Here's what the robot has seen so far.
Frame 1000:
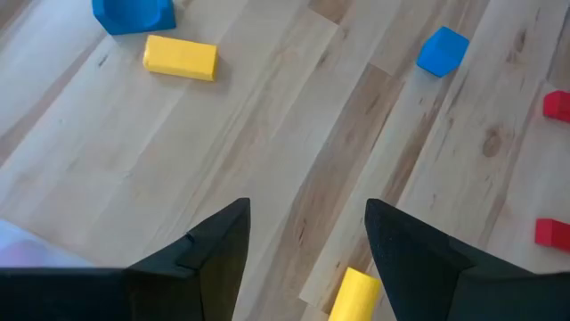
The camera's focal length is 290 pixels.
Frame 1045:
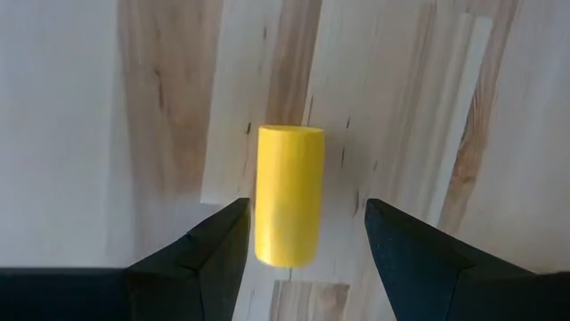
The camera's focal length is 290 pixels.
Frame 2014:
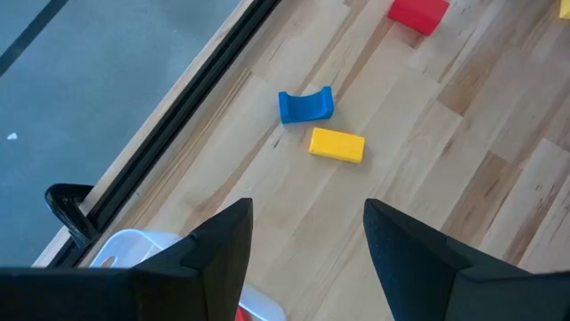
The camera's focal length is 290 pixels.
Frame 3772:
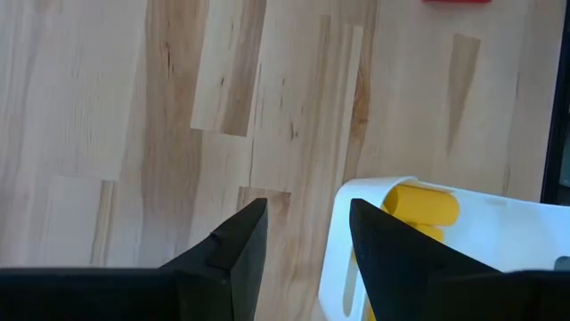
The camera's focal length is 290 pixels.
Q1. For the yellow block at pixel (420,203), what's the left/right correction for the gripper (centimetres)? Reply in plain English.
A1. For the yellow block at pixel (420,203): 9.9 centimeters to the right.

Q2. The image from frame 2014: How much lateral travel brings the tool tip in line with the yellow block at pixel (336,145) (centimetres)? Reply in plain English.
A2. Roughly 4.6 centimeters to the right for the yellow block at pixel (336,145).

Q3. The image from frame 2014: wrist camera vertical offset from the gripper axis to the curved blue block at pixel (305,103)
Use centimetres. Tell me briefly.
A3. Shift 0.4 centimeters up to line up.

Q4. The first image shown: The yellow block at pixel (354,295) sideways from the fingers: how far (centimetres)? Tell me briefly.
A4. It's 4.3 centimeters to the right.

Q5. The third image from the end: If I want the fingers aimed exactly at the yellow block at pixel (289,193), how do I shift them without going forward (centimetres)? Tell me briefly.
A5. About 0.9 centimeters to the left and 0.2 centimeters up.

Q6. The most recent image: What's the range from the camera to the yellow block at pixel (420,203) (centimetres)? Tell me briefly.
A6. It's roughly 23.5 centimeters from the lens.

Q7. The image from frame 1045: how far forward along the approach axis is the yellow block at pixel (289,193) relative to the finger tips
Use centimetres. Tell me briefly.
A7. About 1.3 centimeters, forward only.

